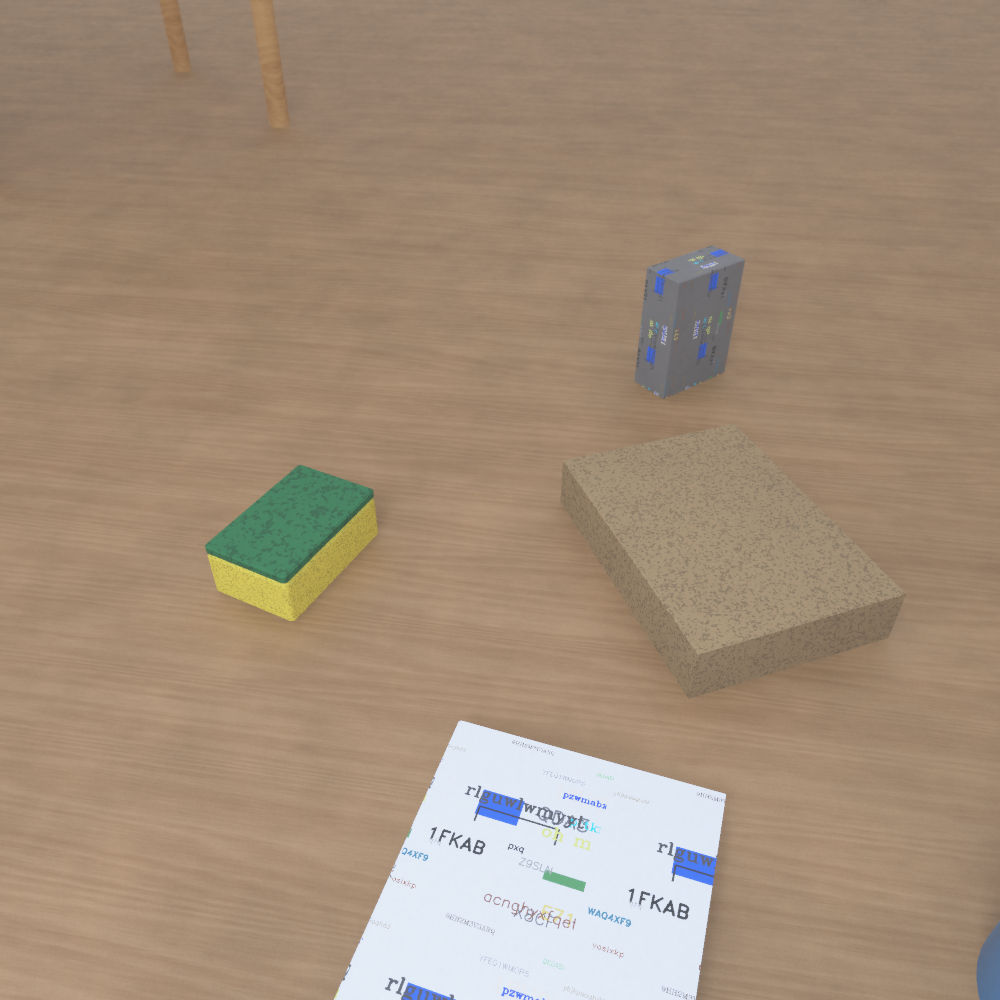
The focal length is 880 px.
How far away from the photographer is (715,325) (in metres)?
0.653

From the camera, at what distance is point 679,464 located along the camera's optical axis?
540 mm

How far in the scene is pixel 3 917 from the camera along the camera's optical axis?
35.7cm

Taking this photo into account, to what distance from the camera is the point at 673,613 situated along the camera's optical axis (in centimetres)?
44.2

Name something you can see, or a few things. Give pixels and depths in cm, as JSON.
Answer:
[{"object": "sponge", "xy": [293, 541], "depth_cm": 48.3}]

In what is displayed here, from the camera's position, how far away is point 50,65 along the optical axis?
1.479 metres

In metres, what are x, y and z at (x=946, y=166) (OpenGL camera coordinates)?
(0.550, 0.411, -1.080)

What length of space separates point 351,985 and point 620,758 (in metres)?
0.158

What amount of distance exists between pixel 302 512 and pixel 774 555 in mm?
265

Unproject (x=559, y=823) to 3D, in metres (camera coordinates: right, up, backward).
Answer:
(0.025, -0.135, -0.366)

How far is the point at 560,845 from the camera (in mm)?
358

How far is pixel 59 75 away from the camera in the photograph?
142.7 centimetres

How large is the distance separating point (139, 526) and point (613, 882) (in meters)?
0.363

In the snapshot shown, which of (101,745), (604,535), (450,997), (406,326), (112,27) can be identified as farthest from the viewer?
(112,27)

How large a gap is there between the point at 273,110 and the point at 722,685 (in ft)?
3.470

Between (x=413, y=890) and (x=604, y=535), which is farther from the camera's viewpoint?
(x=604, y=535)

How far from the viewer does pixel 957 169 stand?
3.515 feet

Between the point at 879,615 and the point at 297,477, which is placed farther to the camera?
the point at 297,477
